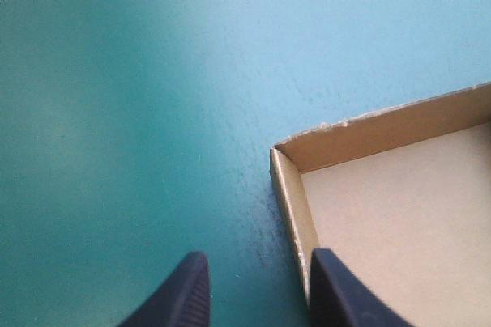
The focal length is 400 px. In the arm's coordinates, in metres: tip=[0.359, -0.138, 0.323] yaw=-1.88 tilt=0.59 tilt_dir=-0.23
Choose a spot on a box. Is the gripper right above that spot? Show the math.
Box: pixel (406, 188)
Spot straight below the gripper: (274, 271)
Error right in the image ≈ 0.122 m
Error up in the image ≈ 0.071 m
Image right, in the arm's axes = (cos(yaw), sin(yaw)) = (cos(-1.88), sin(-1.88)) = (-0.304, -0.953)
Image up, in the arm's axes = (-sin(yaw), cos(yaw)) = (0.953, -0.304)
Move = error right × image right + error up × image up = 0.122 × (-0.304, -0.953) + 0.071 × (0.953, -0.304) = (0.031, -0.138) m
New position = tip + move = (0.359, -0.138) + (0.031, -0.138) = (0.390, -0.276) m
Length of the move = √(0.031² + (-0.138)²) = 0.141 m
Lined up (within 0.02 m)? 0.141 ≥ 0.02, so no
